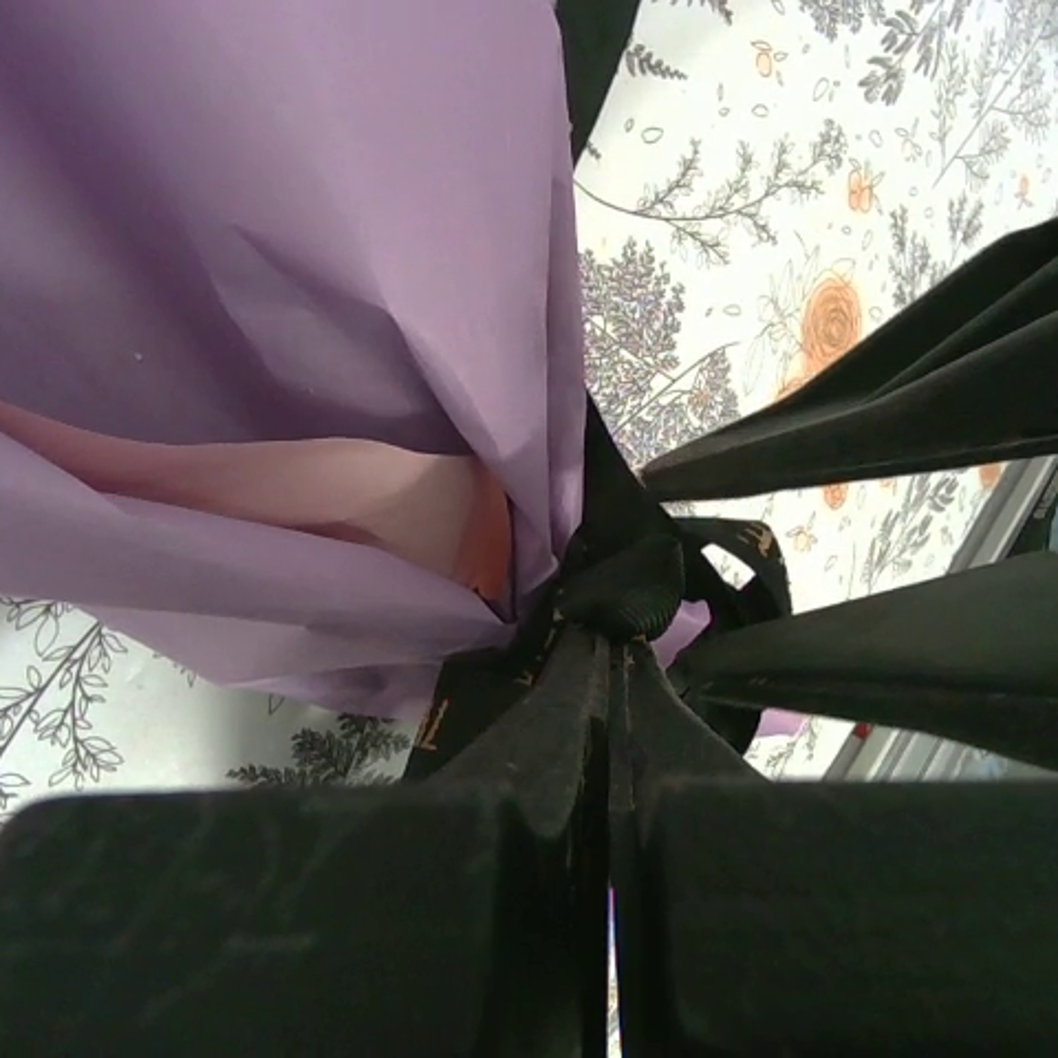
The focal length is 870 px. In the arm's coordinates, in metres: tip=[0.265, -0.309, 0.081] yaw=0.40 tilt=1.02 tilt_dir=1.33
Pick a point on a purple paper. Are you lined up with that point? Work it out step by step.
Purple paper: pixel (239, 221)
Where the gripper would land, going straight down: (609, 639)
Offset right in the picture ≈ -0.056 m
Offset up in the picture ≈ 0.064 m
Picture right, in the arm's axes = (cos(yaw), sin(yaw)) = (cos(0.40), sin(0.40)) = (0.921, 0.389)
Picture up, in the arm's axes = (-sin(yaw), cos(yaw)) = (-0.389, 0.921)
Move = offset right × picture right + offset up × picture up = -0.056 × (0.921, 0.389) + 0.064 × (-0.389, 0.921) = (-0.076, 0.037) m
New position = tip + move = (0.265, -0.309) + (-0.076, 0.037) = (0.189, -0.272) m
Length of the move = √((-0.076)² + 0.037²) = 0.085 m
Lined up (within 0.02 m)? 0.085 ≥ 0.02, so no
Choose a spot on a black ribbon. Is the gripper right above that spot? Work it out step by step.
Black ribbon: pixel (624, 580)
Where the gripper would land, going straight down: (609, 639)
Offset right in the picture ≈ -0.004 m
Offset up in the picture ≈ 0.011 m
Picture right, in the arm's axes = (cos(yaw), sin(yaw)) = (cos(0.40), sin(0.40)) = (0.921, 0.389)
Picture up, in the arm's axes = (-sin(yaw), cos(yaw)) = (-0.389, 0.921)
Move = offset right × picture right + offset up × picture up = -0.004 × (0.921, 0.389) + 0.011 × (-0.389, 0.921) = (-0.008, 0.009) m
New position = tip + move = (0.265, -0.309) + (-0.008, 0.009) = (0.257, -0.300) m
Length of the move = √((-0.008)² + 0.009²) = 0.012 m
Lined up (within 0.02 m)? 0.012 < 0.02, so yes
